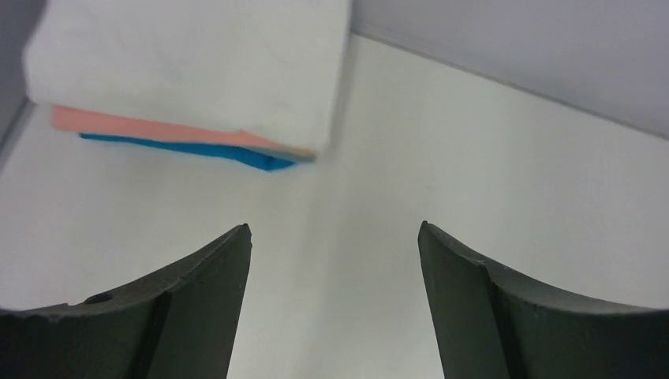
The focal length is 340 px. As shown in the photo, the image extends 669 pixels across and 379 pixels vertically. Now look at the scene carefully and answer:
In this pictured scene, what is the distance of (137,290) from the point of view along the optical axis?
80 millimetres

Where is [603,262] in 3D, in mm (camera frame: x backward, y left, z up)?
(-434, -337, -91)

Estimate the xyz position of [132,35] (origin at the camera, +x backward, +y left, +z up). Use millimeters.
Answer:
(-278, 171, 127)

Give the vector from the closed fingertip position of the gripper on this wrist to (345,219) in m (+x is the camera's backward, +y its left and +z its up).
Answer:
(-0.241, -0.009, -0.014)

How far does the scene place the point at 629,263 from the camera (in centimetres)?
44.0

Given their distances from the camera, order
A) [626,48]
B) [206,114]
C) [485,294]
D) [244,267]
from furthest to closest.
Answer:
[626,48] > [206,114] > [244,267] > [485,294]

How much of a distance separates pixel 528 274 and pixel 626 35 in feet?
0.937

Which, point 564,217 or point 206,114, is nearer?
point 206,114

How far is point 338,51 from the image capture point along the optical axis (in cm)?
32.4

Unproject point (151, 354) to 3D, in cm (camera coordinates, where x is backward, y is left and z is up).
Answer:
(-6.9, 3.8, -3.3)

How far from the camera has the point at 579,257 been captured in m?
0.430

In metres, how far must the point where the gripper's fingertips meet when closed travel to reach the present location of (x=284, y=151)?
0.188

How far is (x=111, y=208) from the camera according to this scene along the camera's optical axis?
351 millimetres

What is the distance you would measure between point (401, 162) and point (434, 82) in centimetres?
12.5

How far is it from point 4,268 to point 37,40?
8.66 inches

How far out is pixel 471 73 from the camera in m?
0.471

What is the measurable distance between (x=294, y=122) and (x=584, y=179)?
404 millimetres

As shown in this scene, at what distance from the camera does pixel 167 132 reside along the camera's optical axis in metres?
0.299

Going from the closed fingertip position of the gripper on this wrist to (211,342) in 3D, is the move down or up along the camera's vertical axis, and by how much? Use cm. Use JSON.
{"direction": "down", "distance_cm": 2.6}

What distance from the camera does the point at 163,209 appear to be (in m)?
0.359

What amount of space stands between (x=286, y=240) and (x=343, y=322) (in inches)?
4.20

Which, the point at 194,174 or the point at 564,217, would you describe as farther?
the point at 564,217

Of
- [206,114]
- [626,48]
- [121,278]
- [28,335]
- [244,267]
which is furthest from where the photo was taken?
[626,48]

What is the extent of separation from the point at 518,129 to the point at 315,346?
1.235 feet

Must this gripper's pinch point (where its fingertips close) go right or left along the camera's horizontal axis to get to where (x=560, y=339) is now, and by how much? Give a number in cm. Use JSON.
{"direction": "right", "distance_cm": 3.8}

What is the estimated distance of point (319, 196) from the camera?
1.283 feet

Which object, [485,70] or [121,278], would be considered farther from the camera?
[485,70]
